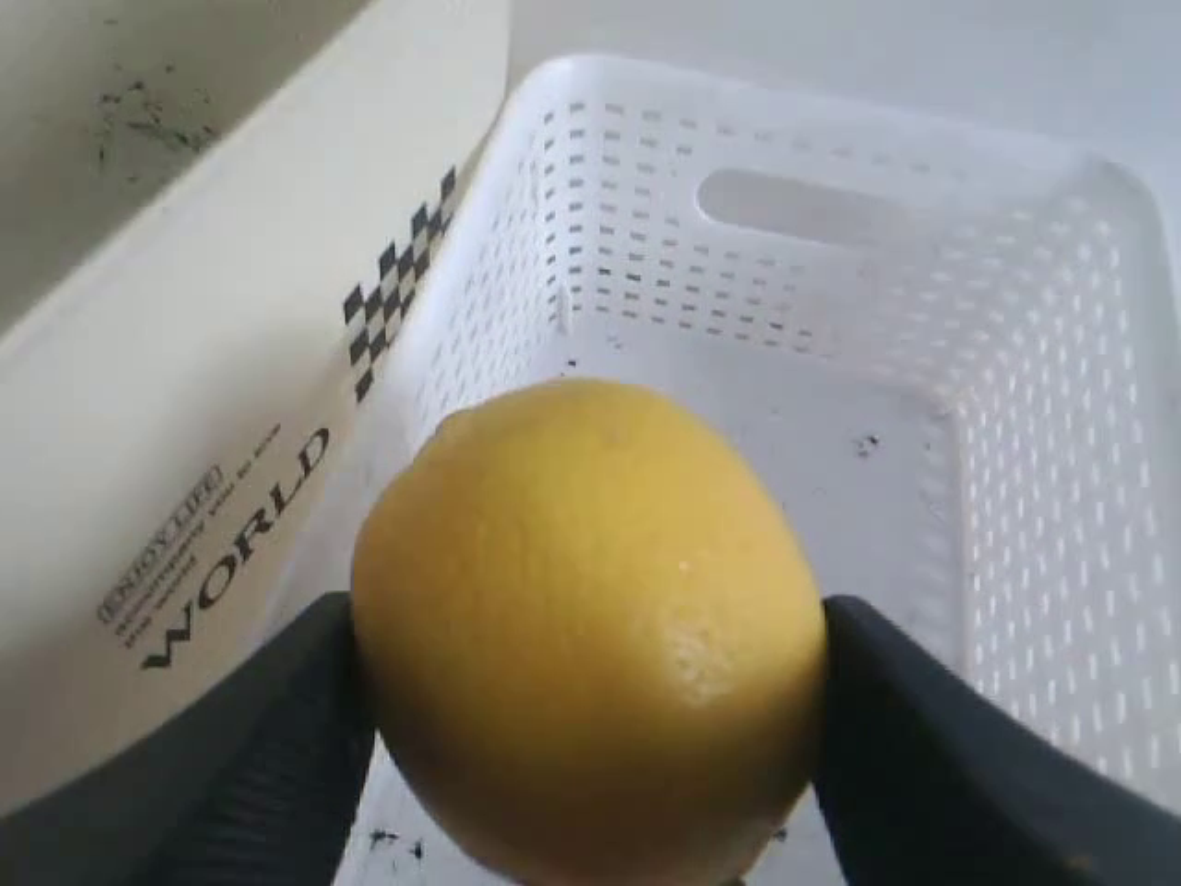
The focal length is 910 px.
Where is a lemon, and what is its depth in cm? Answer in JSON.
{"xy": [587, 617], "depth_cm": 9.0}
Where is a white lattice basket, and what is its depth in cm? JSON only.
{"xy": [916, 309], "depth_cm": 25.1}
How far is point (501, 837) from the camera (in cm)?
9.5
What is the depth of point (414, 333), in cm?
16.9
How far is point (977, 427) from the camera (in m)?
0.253
